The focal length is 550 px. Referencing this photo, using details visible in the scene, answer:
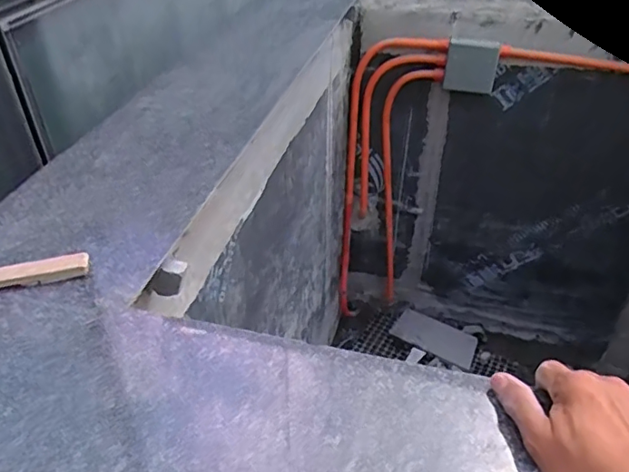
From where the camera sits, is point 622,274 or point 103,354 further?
point 622,274

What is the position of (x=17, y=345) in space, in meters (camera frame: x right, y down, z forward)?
(-0.245, 0.090, 0.456)

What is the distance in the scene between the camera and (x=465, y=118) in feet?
5.016

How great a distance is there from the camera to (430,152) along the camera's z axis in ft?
5.335

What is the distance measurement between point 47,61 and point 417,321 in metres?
1.454

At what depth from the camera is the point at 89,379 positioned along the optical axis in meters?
0.429

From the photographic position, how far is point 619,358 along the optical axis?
1625mm

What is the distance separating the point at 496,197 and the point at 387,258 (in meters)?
0.422

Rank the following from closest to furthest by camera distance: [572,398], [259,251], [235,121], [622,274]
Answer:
[572,398] → [235,121] → [259,251] → [622,274]

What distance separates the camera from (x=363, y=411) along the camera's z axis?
40.7 centimetres

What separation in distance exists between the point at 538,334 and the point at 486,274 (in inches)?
12.00

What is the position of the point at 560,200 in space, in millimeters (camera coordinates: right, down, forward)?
(719, -105, 1620)

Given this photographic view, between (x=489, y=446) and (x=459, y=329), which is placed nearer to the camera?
(x=489, y=446)

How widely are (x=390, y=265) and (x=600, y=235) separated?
2.116 ft

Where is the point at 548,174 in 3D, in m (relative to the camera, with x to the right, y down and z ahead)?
(0.666, -0.174, 1.578)

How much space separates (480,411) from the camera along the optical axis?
1.336 feet

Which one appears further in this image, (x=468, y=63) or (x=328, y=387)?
(x=468, y=63)

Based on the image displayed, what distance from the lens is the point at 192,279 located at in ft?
2.369

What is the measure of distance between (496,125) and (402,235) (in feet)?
1.534

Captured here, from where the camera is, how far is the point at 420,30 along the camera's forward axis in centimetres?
143.9

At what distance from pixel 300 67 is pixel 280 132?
0.124 meters

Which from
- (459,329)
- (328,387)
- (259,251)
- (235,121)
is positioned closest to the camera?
(328,387)

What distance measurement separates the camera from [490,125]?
151.4cm
